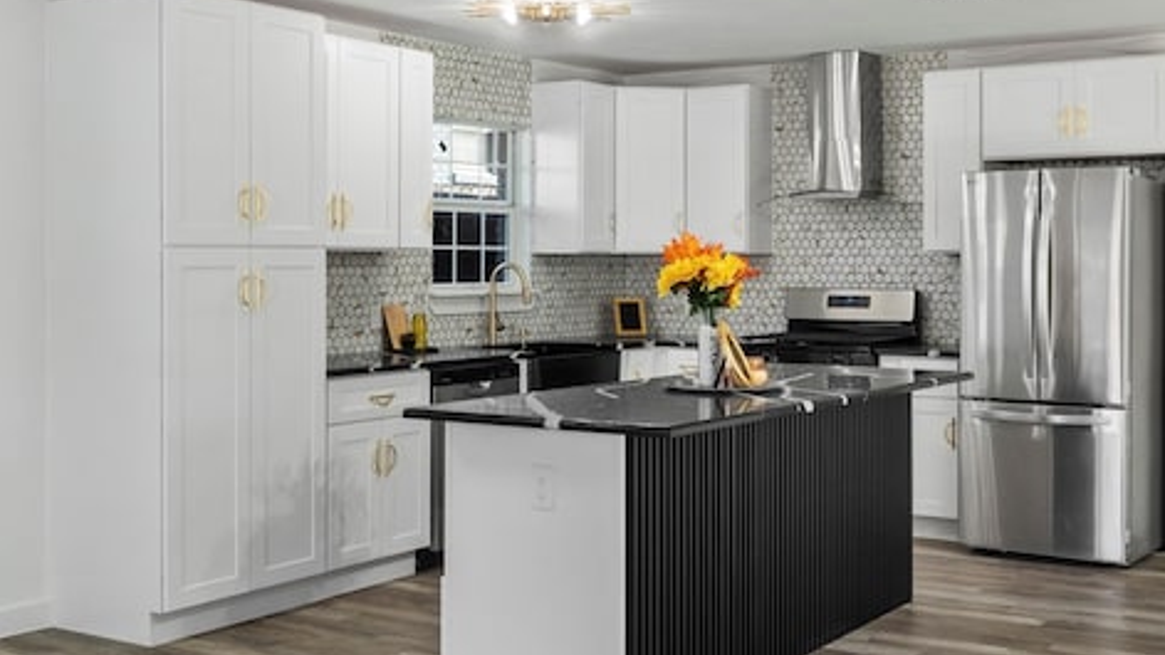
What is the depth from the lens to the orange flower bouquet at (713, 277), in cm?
461.3
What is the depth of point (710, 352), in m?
4.711
